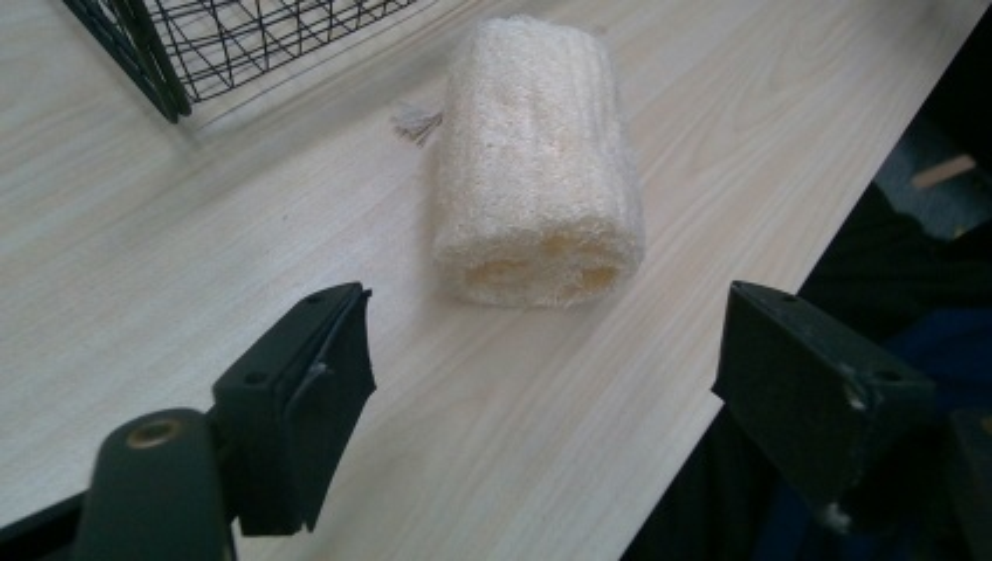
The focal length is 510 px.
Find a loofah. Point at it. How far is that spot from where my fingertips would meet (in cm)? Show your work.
Where the fingertips would meet: pixel (539, 314), depth ≈ 11.4 cm
Loofah: pixel (539, 237), depth ≈ 13.4 cm
Ahead = object depth - fingertip depth = 13.4 - 11.4 = 2.0 cm
Right of the fingertips ≈ 0.2 cm
Down from the fingertips ≈ -1.9 cm
Straight-line distance = sqrt(ahead^2 + right^2 + down^2) = sqrt(2.0^2 + 0.2^2 + (-1.9)^2) = 2.8 cm
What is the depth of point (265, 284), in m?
0.166
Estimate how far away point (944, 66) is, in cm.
32.2
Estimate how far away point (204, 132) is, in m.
0.175
